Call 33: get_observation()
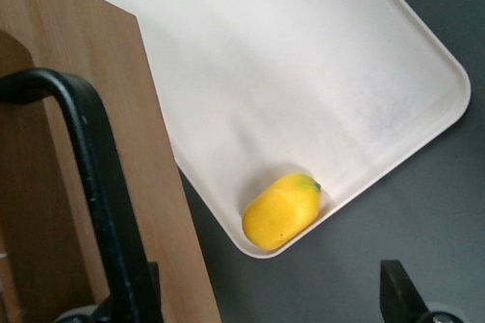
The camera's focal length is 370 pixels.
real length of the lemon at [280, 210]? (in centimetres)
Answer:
7.9
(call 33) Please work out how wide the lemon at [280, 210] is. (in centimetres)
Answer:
4.8
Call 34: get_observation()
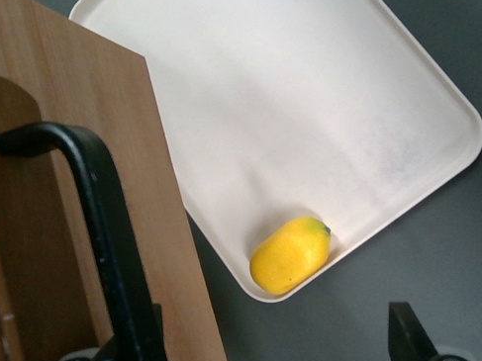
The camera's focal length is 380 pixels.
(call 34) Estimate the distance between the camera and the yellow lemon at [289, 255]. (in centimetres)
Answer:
32.2
